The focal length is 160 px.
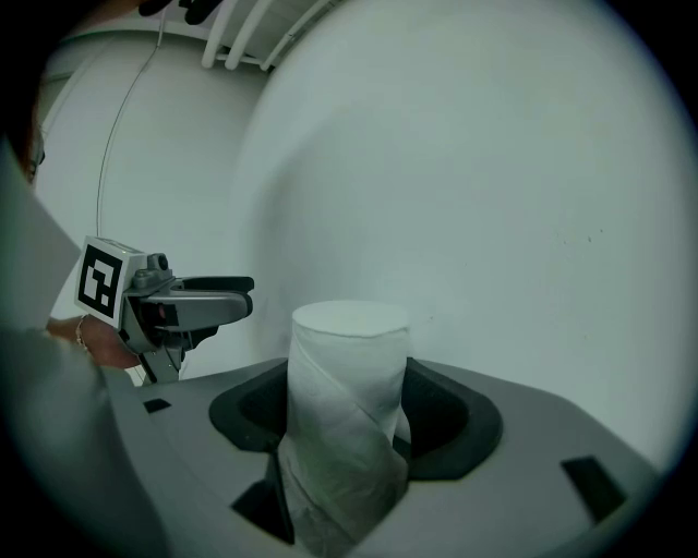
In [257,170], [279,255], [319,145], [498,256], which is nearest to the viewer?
[498,256]

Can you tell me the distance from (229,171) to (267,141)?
27.89 inches

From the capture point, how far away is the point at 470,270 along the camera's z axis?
78 millimetres

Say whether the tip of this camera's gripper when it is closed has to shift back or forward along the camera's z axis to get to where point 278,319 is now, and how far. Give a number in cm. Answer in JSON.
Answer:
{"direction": "forward", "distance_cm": 11.8}

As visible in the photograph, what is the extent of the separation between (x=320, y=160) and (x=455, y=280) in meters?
0.181

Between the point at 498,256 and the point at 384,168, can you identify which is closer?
the point at 498,256

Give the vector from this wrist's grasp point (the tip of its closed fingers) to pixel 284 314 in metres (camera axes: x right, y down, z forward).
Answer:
(-0.082, -0.004, 0.106)

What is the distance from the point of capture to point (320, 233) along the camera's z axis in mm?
159

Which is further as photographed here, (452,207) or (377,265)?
(377,265)

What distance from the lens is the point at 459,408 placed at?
0.141 ft

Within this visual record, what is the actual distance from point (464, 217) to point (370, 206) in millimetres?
67

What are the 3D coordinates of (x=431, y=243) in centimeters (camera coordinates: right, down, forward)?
(4.9, -2.1, 9.2)

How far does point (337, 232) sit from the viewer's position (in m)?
0.142

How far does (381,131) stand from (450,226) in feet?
0.340

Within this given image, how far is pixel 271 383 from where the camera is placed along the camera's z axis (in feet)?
0.205

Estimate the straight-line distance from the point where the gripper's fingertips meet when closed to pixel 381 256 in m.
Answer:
0.075

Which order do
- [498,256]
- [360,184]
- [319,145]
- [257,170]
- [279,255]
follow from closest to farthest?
[498,256] < [360,184] < [319,145] < [279,255] < [257,170]

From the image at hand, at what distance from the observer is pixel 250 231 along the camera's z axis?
33.2cm

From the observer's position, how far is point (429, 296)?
93 millimetres

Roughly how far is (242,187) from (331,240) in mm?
515

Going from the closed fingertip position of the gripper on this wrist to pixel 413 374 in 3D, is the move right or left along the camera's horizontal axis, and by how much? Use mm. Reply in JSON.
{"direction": "right", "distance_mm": 39}

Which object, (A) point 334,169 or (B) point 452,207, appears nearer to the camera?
(B) point 452,207

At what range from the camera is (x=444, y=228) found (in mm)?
87

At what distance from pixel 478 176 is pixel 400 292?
0.087m

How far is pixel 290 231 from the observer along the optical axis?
0.200 meters

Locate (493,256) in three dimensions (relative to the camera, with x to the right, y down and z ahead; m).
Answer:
(0.076, -0.012, 0.071)

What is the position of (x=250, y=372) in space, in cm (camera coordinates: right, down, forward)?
(-4.5, 4.2, 6.2)
